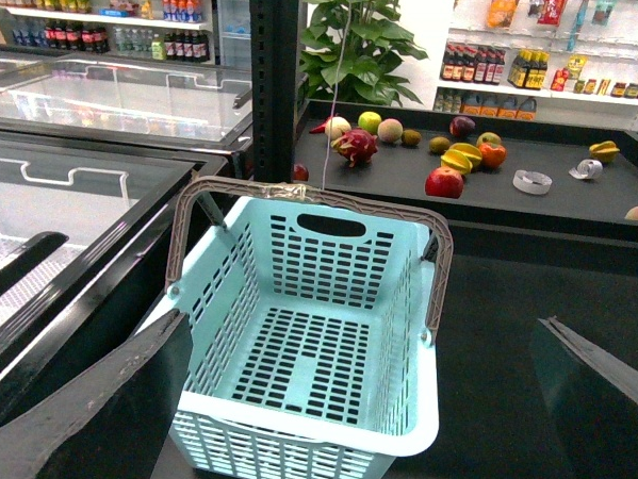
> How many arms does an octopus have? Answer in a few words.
Eight arms
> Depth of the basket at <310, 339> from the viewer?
26.4in.
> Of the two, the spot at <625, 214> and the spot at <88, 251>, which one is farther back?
The spot at <625, 214>.
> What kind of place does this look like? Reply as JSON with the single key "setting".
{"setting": "grocery store"}
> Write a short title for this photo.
Shopping Basket Near Fruit Display
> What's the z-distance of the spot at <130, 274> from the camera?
22.3in.
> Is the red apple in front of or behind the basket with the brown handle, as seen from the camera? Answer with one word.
Behind
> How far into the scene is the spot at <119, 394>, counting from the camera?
2.8in.
